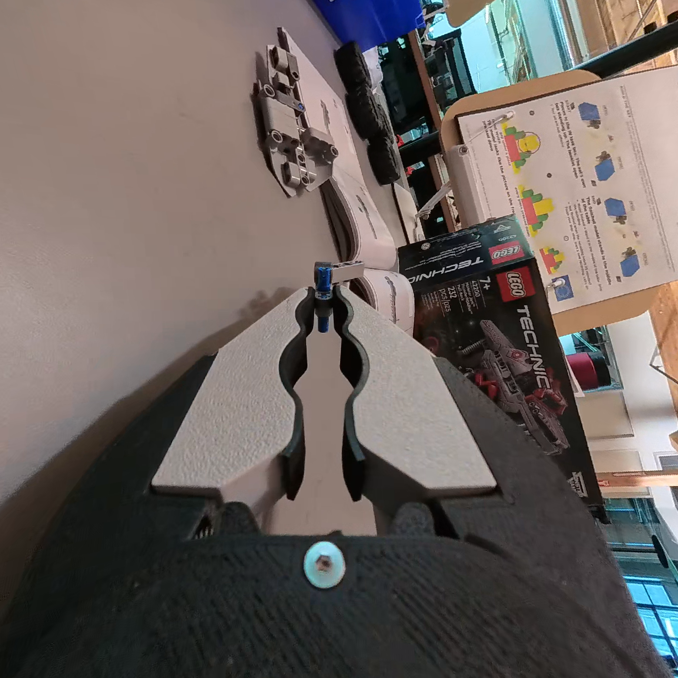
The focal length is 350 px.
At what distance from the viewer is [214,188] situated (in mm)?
154

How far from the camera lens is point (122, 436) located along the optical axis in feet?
0.23

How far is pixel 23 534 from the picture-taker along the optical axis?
0.07 metres

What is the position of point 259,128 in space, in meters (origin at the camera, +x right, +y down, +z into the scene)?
(-0.048, -0.127, 0.202)

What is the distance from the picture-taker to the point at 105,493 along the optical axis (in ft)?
0.20

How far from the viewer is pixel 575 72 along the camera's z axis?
0.47m

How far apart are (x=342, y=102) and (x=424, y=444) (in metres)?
0.43

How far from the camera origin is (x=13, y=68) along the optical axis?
8.8cm

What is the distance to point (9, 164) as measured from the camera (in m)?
0.08

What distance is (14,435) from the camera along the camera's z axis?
7.6cm

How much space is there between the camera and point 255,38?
22.3 centimetres

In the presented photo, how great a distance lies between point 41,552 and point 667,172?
2.298 feet

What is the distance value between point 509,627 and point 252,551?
3.5 cm

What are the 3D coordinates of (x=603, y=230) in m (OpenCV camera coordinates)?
(0.352, -0.147, 0.477)

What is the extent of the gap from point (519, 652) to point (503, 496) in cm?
2.4

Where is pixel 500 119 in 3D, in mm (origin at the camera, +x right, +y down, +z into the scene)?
(213, -293, 460)

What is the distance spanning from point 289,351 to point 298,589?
0.193 ft

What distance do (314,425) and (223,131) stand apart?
0.518 feet
